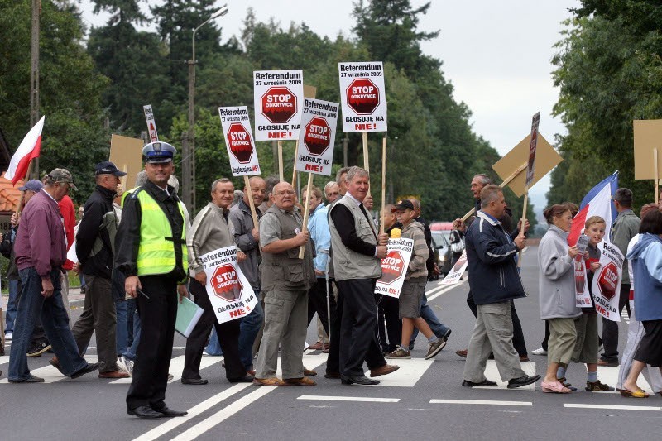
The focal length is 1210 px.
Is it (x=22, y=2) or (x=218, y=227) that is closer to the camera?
(x=218, y=227)

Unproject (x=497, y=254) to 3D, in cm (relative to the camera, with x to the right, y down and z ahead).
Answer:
(145, 29, 1054)

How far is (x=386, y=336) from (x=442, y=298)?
10610 millimetres

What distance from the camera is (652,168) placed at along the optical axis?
15.0m

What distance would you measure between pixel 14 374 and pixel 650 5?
22740 millimetres

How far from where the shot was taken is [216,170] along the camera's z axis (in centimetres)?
5072

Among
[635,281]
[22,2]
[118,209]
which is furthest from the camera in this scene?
[22,2]

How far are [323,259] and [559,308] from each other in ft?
13.2

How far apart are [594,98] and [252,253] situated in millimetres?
31515

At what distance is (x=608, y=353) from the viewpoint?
1295 centimetres

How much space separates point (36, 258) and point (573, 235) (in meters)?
5.19

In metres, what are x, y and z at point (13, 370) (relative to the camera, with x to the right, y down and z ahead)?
(-2.91, 1.37, 11.12)

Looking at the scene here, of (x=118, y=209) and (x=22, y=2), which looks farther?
(x=22, y=2)

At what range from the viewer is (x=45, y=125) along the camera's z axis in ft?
174

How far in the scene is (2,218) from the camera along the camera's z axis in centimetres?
3188

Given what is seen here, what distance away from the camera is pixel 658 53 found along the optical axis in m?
31.7

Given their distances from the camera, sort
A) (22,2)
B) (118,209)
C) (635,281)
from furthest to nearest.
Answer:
1. (22,2)
2. (118,209)
3. (635,281)

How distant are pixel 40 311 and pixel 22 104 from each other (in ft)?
159

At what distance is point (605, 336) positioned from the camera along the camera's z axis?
13023mm

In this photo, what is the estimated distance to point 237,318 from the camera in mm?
11219

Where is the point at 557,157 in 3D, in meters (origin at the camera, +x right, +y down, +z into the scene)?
(2.45, -0.68, 13.14)

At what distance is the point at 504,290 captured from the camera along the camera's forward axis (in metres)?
10.7

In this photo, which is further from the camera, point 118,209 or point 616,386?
point 118,209
